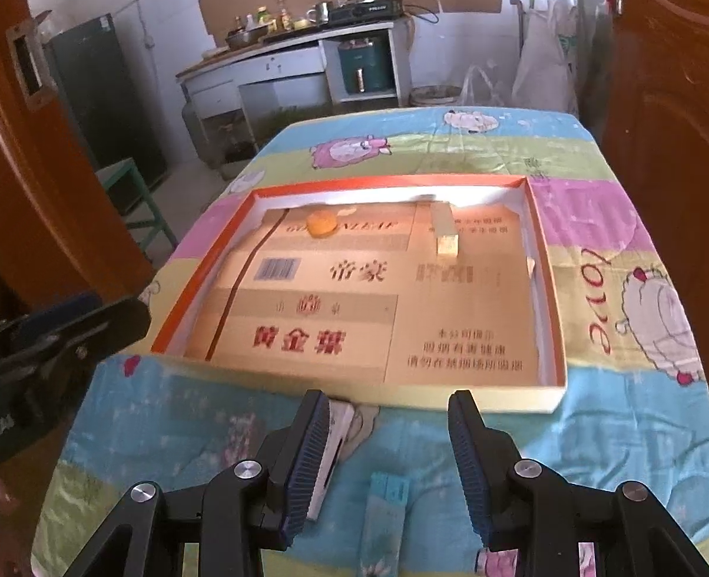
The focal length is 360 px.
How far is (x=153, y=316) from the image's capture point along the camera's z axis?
0.333 metres

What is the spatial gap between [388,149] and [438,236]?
0.241 meters

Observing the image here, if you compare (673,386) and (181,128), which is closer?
(673,386)

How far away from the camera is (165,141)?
2.491 metres

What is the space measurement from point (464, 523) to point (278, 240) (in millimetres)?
298

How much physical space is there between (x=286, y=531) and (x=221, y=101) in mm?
2085

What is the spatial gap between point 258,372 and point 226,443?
60 mm

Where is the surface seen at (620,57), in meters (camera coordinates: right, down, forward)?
(0.656, -0.612, 0.600)

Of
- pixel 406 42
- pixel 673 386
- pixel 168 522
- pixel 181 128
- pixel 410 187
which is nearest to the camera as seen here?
pixel 168 522

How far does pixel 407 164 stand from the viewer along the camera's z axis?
0.435m

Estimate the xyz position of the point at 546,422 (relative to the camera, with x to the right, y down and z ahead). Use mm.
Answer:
(115, 81, 186)

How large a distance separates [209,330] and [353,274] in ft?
0.441

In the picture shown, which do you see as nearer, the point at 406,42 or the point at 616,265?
the point at 616,265

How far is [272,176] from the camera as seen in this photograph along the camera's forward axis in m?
0.496

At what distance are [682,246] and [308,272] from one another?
682mm

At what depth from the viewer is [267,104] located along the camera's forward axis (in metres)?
1.864

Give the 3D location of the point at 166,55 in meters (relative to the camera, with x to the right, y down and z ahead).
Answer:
(-1.406, -1.684, 1.984)

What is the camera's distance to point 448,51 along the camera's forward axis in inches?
63.76

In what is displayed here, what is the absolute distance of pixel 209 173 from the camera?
2.282 metres

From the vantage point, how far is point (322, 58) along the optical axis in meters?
1.443

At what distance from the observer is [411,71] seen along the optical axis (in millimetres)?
1739

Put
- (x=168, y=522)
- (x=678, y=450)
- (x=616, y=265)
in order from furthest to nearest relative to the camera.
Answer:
(x=616, y=265) → (x=678, y=450) → (x=168, y=522)

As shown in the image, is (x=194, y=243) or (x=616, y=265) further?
(x=194, y=243)
